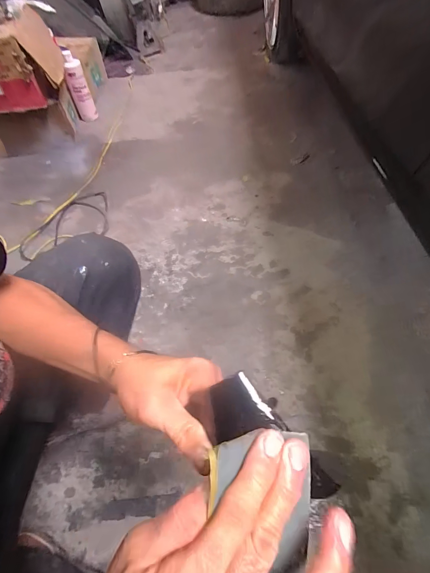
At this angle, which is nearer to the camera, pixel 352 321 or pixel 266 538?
pixel 266 538

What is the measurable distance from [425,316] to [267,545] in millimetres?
835

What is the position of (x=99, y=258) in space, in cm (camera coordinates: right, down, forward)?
(-15.2, -3.7, 38.5)

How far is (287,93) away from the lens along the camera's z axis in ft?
3.627

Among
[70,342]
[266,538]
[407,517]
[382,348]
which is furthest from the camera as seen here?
[382,348]

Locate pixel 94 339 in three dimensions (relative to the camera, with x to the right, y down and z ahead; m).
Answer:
(-0.125, 0.055, 0.301)

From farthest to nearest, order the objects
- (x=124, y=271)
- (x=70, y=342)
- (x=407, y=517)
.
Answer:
(x=407, y=517)
(x=124, y=271)
(x=70, y=342)

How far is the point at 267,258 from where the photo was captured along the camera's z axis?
2.945 feet

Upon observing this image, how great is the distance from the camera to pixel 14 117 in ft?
3.839

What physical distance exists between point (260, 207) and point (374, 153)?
2.237ft

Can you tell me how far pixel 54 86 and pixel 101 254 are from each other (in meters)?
1.052

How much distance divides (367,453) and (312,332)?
0.290 m

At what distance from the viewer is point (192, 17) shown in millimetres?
2133

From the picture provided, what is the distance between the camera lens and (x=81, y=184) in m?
1.158

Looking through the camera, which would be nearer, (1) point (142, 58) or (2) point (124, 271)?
(2) point (124, 271)

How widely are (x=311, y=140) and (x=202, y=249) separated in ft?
2.096

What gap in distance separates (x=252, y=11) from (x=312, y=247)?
217.4 centimetres

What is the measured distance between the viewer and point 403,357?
0.721 metres

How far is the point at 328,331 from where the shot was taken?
0.773 metres

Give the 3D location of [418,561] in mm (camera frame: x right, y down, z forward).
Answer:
(375, 508, 529)

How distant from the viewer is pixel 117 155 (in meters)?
1.253

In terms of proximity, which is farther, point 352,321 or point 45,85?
point 45,85

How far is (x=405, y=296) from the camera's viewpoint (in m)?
0.829
